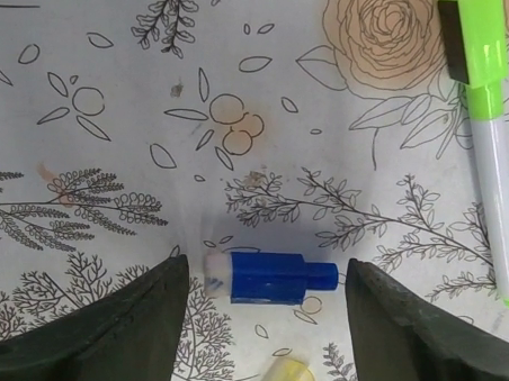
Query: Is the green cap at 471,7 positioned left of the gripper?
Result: No.
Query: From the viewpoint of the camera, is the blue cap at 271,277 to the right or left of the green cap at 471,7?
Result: left
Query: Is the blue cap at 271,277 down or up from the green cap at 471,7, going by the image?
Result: down
